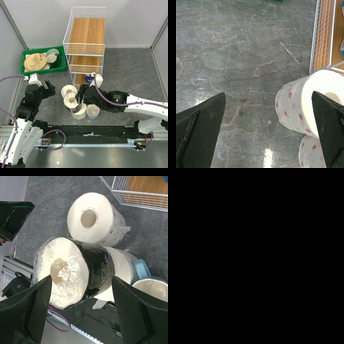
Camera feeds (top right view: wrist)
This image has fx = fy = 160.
Sideways move to line up with the flowered roll seen at (295, 104), please.
1) left by 4 centimetres
2) right by 4 centimetres
2
How much farther forward along the gripper's axis is the flowered roll seen at (295, 104) than the fingertips?
1) 6 centimetres
2) 4 centimetres
2
